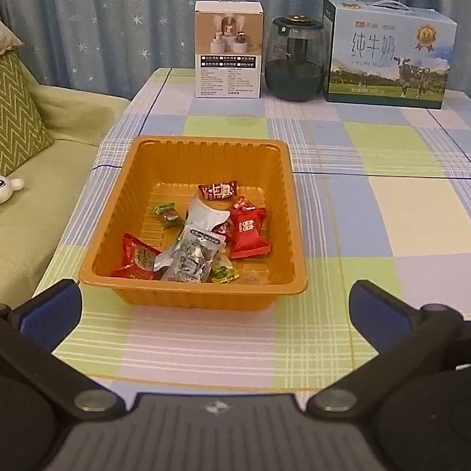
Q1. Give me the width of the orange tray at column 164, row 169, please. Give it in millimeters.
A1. Approx. 214 millimeters.

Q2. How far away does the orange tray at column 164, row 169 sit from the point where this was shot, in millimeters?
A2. Approx. 584 millimeters.

